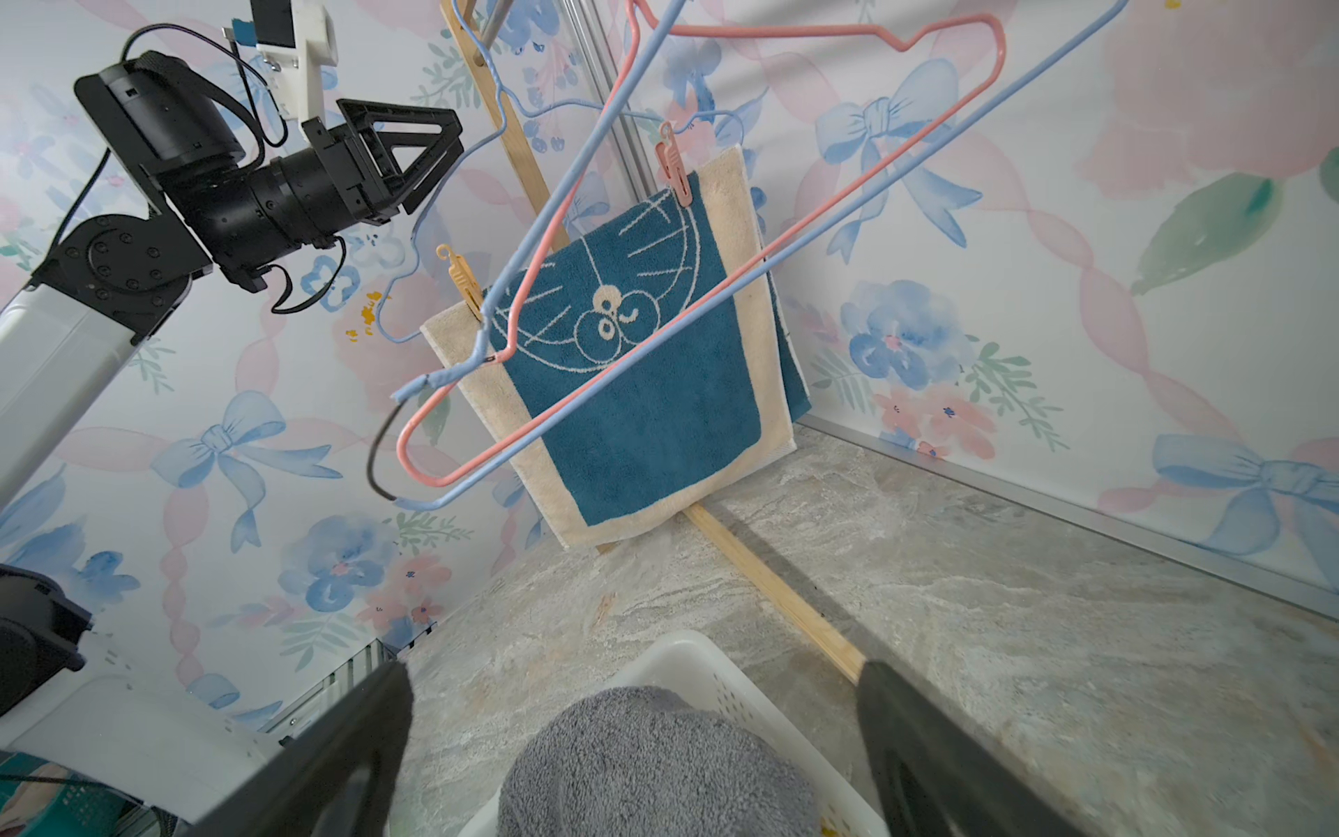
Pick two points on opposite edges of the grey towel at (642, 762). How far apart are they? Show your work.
Real size ≈ 17.2 cm
Edge pixels: (515, 762), (786, 762)
Apparent size = 786 - 515 = 271 px
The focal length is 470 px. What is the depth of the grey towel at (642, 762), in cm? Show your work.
Distance from the camera = focal length * real size / apparent size = 470 * 17.2 / 271 = 29.8 cm
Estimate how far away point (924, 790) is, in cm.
8.0
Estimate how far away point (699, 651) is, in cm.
40.0
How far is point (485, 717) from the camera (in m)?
0.557
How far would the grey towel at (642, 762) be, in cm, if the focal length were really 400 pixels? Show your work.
Distance from the camera = focal length * real size / apparent size = 400 * 17.2 / 271 = 25.4 cm
